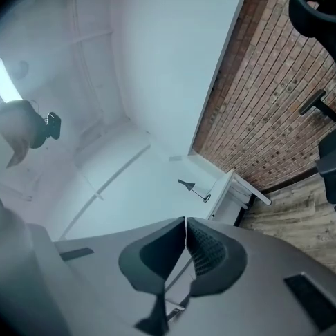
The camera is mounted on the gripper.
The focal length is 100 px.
Measured from the camera, pixel (127, 104) is 5.8 ft away.
The z-distance from the camera to the lamp at (190, 187) is 4.4 ft.
The range from the camera to pixel (222, 104) is 2.7 ft.
As the crow flies, pixel (226, 166) to the lamp at (190, 187) is 2.0 ft.
In this image, the depth of pixel (147, 143) is roughly 6.1 ft.
